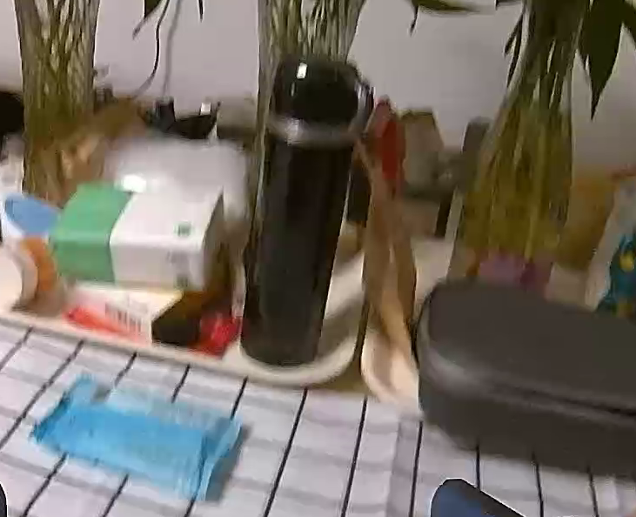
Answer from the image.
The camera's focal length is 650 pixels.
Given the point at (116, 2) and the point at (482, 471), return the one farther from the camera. the point at (116, 2)
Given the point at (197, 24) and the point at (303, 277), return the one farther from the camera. the point at (197, 24)
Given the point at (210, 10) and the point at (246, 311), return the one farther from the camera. the point at (210, 10)
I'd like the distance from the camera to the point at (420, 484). 42.1 centimeters
